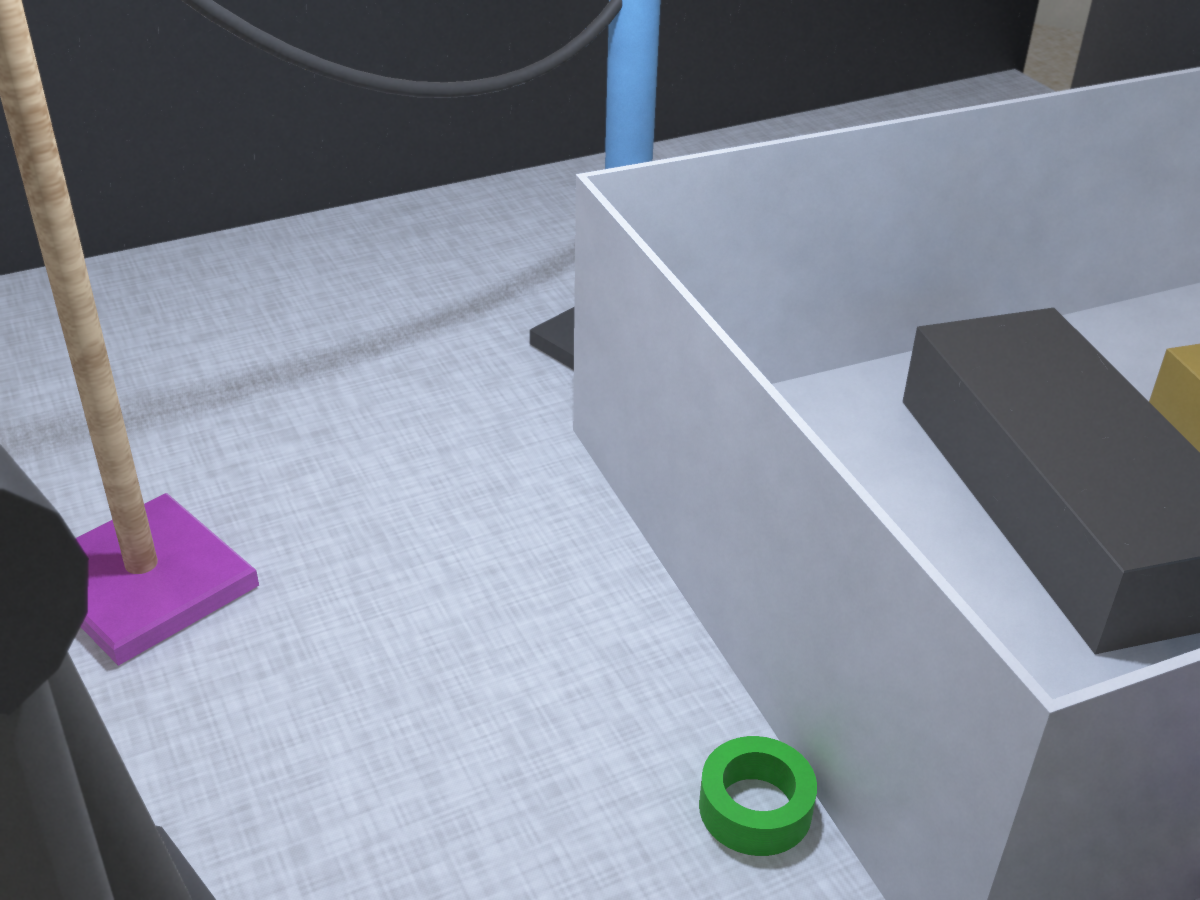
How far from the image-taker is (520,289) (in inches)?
37.42

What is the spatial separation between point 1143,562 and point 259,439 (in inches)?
19.45

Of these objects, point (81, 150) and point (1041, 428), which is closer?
point (1041, 428)

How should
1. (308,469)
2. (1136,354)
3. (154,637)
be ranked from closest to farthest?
(154,637)
(308,469)
(1136,354)

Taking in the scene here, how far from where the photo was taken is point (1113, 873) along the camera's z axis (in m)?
0.52

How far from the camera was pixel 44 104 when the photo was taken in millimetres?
546

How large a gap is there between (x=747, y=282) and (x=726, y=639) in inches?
9.30

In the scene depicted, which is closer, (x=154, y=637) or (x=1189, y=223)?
(x=154, y=637)

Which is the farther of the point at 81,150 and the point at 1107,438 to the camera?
the point at 81,150

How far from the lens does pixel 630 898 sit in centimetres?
56.8

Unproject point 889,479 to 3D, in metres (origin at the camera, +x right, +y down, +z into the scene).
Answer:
(0.168, 0.017, 0.787)

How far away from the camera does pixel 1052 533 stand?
0.70 m

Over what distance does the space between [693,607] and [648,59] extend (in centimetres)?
32.0

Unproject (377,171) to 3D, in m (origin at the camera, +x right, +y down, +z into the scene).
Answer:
(-0.170, -0.213, 1.039)

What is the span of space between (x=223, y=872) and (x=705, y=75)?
779mm

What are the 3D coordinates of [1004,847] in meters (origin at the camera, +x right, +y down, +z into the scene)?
(0.141, 0.139, 0.473)

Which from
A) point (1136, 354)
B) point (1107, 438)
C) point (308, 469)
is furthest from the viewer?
point (1136, 354)

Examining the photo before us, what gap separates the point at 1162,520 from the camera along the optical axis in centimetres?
67.5

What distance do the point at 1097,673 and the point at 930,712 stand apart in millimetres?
211

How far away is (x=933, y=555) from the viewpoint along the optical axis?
0.74m

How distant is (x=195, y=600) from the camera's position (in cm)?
68.2

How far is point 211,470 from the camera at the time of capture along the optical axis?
786mm

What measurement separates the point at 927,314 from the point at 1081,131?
14.4 cm
